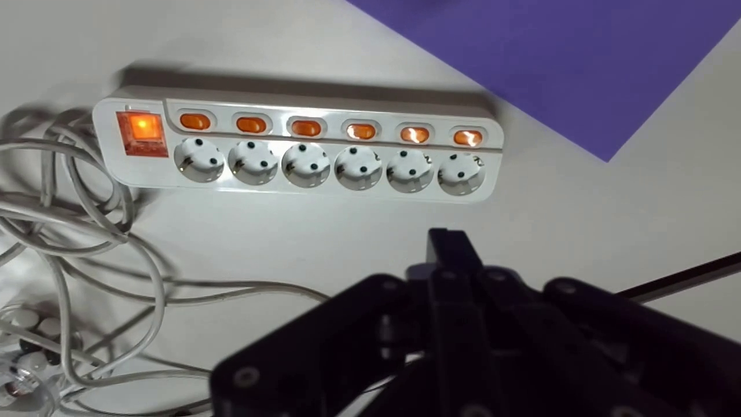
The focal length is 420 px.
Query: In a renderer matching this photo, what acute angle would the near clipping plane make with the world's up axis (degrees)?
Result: Roughly 60°.
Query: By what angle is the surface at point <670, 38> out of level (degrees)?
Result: Roughly 2°.
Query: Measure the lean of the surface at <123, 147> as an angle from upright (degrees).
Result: Roughly 88°.
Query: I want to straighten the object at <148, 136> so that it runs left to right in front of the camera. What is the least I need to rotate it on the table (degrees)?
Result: Roughly 4°.
